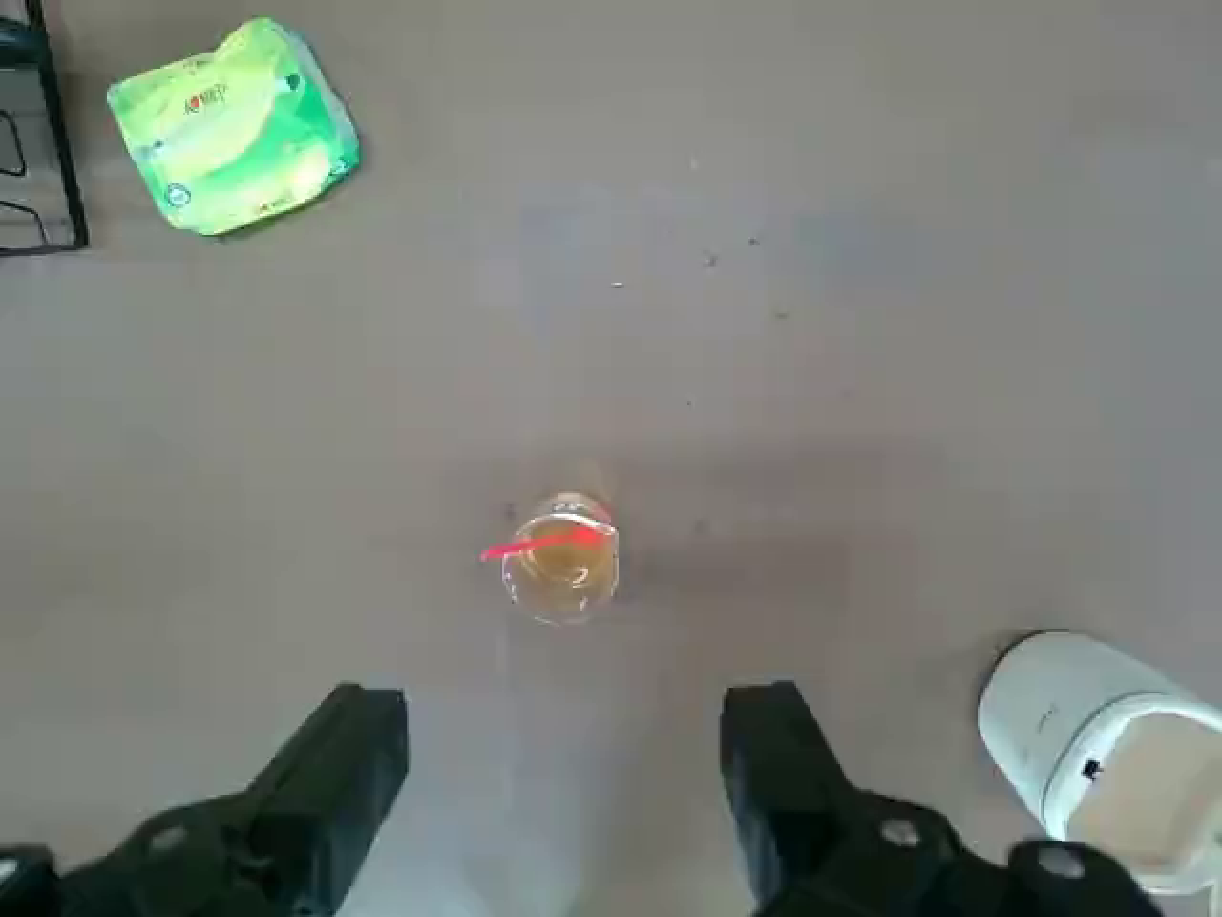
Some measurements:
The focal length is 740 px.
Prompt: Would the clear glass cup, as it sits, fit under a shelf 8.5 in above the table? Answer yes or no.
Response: yes

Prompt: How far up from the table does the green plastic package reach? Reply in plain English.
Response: Its top is 2.0 in up.

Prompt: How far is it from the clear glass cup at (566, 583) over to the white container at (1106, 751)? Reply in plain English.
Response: Straight line: 14.7 in.

